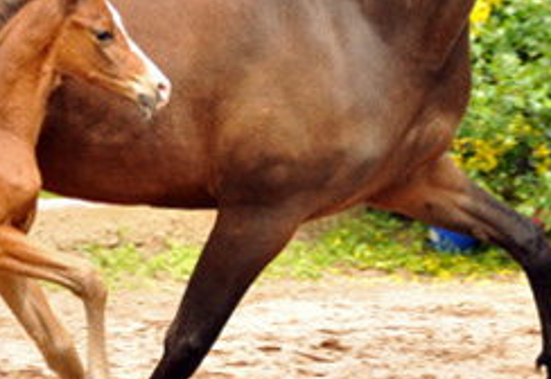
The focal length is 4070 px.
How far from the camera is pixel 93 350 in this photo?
9775 millimetres

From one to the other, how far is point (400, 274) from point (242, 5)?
20.2 feet

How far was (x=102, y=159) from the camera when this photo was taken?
34.9ft

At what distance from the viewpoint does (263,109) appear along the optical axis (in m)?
10.4

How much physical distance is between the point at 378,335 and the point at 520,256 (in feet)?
10.3

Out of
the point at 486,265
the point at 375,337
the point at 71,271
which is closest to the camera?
the point at 71,271

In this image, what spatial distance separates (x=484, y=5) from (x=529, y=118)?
54cm

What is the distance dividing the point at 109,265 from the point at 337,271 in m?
0.98

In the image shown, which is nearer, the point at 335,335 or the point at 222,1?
the point at 222,1

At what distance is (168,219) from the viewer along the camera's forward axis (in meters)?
16.9

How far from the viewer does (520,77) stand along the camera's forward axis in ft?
54.1

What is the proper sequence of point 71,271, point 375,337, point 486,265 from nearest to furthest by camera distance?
point 71,271 < point 375,337 < point 486,265

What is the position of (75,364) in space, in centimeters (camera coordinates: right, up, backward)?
(-50, -44, -1024)

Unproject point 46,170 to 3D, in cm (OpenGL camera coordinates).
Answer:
(-61, 5, -1076)

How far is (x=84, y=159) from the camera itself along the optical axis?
10.7 metres

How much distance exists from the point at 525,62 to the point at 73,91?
264 inches

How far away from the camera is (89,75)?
9.98 metres

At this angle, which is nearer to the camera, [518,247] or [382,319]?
[518,247]

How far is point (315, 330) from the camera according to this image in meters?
14.5

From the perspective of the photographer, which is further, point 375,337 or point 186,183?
point 375,337

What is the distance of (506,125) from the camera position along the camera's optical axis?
54.3 ft

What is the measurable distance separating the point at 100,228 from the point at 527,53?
1.91m

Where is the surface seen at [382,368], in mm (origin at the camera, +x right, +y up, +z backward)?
(354, -593, -13476)
